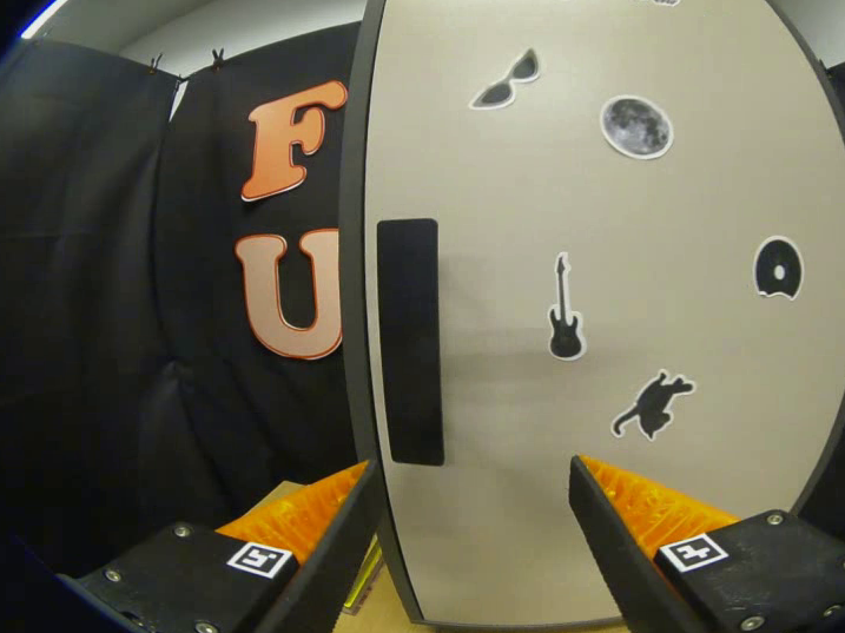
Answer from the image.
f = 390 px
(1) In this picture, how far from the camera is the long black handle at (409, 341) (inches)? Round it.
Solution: I'd say 7 inches.
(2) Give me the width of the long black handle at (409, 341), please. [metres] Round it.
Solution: My estimate is 0.03 metres.
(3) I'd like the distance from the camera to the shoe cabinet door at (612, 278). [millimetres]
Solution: That's 191 millimetres.
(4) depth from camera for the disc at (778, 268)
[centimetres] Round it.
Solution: 17 centimetres from the camera.
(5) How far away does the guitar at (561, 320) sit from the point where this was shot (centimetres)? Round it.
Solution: It's about 20 centimetres away.
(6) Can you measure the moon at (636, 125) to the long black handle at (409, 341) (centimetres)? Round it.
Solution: Estimated: 18 centimetres.
